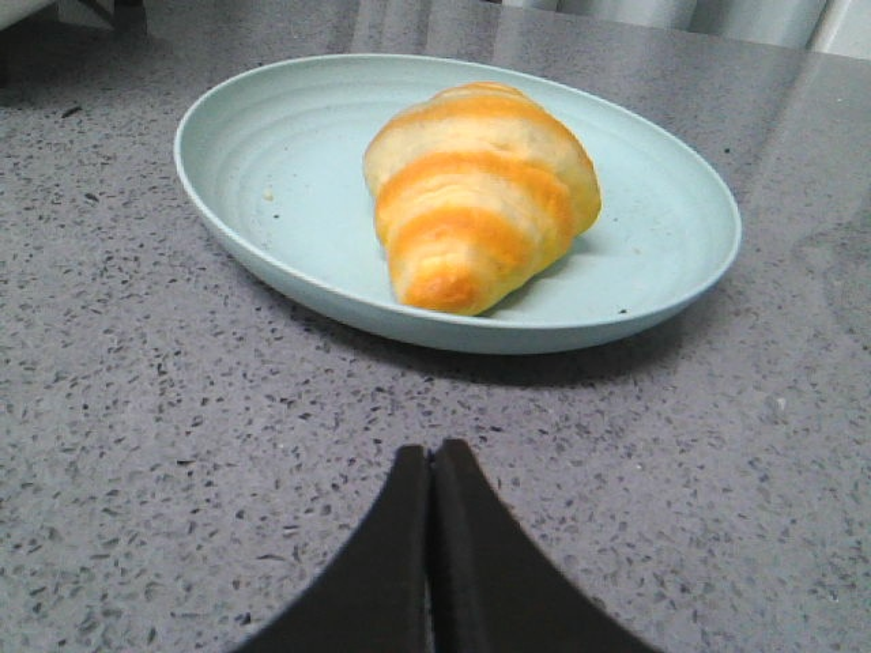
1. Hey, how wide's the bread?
3.0 in
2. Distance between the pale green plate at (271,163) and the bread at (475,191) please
3.9 in
